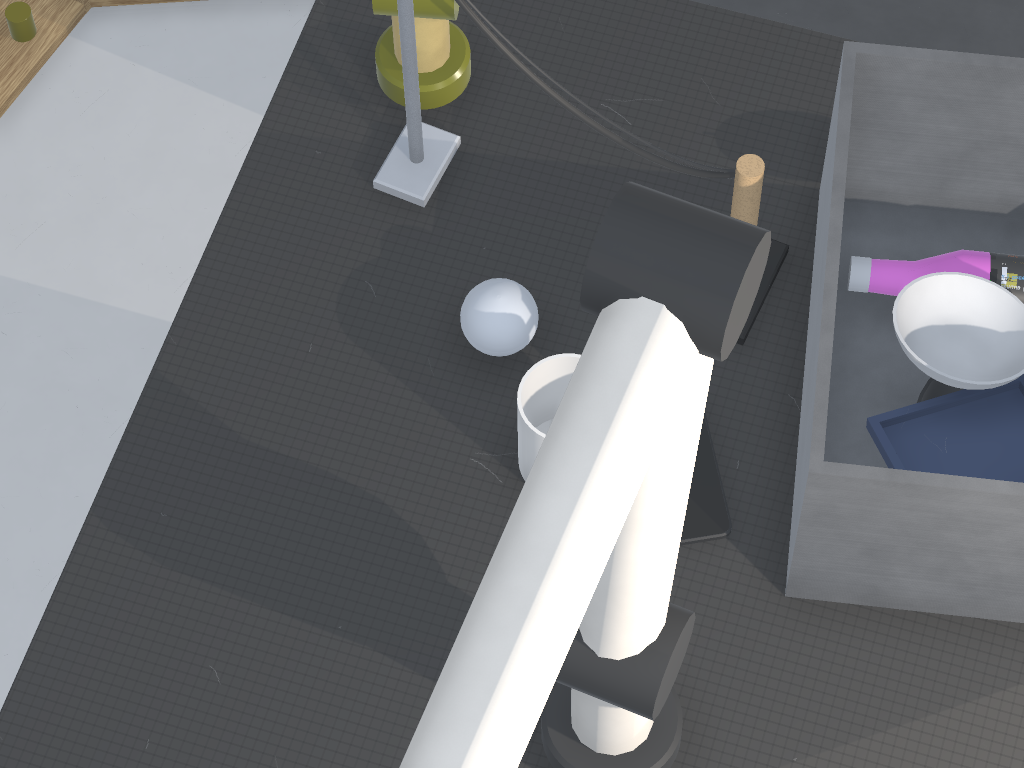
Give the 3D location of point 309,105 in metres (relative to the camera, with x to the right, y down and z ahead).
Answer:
(-0.184, -0.253, 2.384)

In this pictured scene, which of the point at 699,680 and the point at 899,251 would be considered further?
the point at 899,251

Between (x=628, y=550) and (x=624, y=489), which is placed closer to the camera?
(x=624, y=489)

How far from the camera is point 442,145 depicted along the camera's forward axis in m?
2.343

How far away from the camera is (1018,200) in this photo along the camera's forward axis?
2289mm

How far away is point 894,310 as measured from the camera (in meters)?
2.156

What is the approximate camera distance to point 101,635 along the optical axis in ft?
6.982

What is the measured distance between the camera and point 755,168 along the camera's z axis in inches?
83.35

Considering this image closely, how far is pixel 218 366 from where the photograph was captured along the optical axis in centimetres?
225.1

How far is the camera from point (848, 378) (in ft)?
7.331

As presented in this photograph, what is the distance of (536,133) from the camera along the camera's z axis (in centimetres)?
236.6

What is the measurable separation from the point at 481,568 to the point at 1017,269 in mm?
520

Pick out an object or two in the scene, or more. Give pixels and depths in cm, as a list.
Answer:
- ball (499, 317): 219.9 cm

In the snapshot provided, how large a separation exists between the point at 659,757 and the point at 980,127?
602 mm

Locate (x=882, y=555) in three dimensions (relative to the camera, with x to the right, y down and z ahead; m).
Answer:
(0.290, 0.134, 2.051)

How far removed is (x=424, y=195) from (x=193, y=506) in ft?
1.161

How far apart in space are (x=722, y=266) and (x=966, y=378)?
66.2 centimetres

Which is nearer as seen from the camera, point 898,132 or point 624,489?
point 624,489
